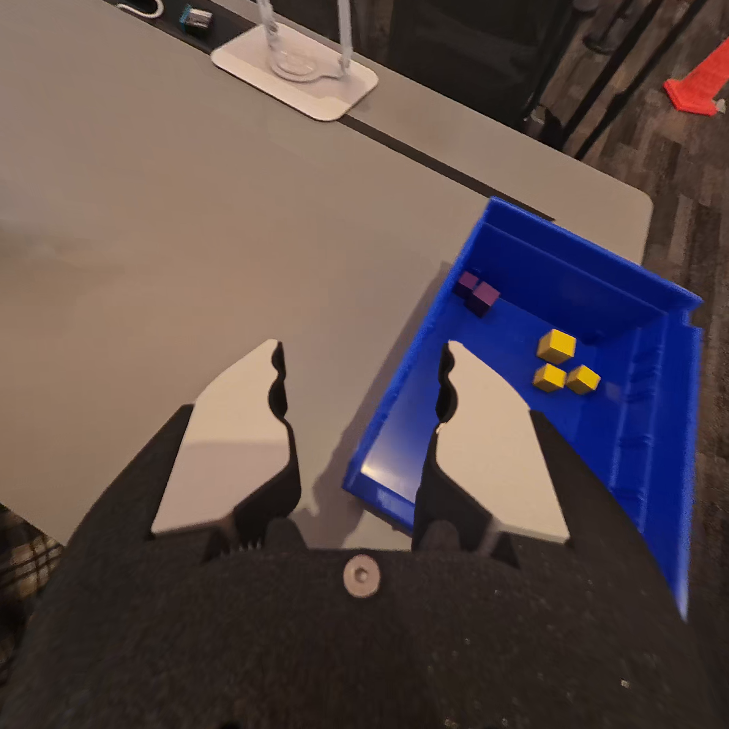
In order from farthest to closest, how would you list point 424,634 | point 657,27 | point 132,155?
point 657,27 → point 132,155 → point 424,634

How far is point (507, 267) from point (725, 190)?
2643mm

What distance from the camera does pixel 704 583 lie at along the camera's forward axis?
3.257 feet

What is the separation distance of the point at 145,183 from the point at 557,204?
0.560 meters

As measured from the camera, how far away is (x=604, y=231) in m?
0.449

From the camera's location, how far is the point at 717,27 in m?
2.709

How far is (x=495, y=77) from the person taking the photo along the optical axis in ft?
3.307

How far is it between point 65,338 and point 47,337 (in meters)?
0.015

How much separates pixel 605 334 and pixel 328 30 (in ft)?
8.508

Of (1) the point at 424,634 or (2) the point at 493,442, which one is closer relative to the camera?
(1) the point at 424,634

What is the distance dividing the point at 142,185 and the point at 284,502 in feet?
1.509

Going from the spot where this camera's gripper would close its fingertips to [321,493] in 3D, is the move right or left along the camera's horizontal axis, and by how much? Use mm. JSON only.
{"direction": "left", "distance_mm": 38}

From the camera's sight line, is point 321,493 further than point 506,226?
No

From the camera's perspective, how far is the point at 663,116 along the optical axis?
204.2cm

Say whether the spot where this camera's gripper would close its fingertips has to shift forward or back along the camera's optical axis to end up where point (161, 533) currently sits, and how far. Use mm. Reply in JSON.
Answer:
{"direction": "back", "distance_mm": 85}

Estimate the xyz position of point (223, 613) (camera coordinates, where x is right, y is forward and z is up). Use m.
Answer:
(-0.021, 0.045, -0.036)

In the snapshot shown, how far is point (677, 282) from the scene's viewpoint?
4.873 feet

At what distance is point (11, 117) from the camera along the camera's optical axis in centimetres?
37.9

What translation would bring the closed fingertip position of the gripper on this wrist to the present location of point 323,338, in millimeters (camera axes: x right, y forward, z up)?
(-44, 185, 18)

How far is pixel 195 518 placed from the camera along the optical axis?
61 millimetres

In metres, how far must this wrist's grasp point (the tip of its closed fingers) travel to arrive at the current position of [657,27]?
4.291

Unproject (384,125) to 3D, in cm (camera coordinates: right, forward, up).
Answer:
(3.1, 47.0, 36.8)

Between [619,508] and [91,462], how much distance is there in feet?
1.143

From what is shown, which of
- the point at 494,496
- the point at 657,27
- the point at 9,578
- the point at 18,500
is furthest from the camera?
the point at 657,27

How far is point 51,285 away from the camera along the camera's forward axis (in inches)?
12.17

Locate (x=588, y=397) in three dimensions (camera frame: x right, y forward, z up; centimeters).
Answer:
(24.4, 33.2, -3.6)

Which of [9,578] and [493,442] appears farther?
[9,578]
